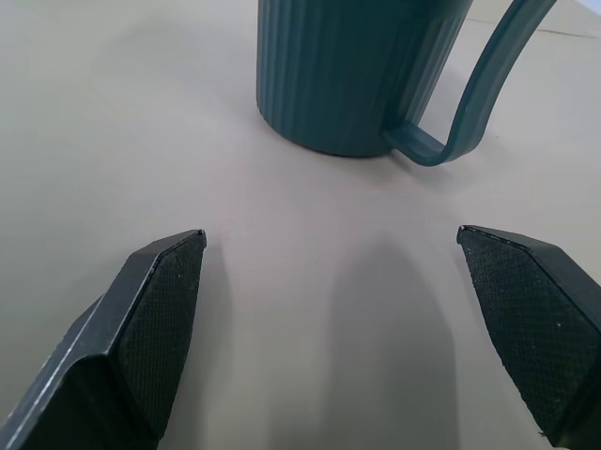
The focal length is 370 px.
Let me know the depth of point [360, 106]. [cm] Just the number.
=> 13.5
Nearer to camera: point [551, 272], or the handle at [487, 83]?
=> point [551, 272]
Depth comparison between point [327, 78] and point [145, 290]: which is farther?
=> point [327, 78]
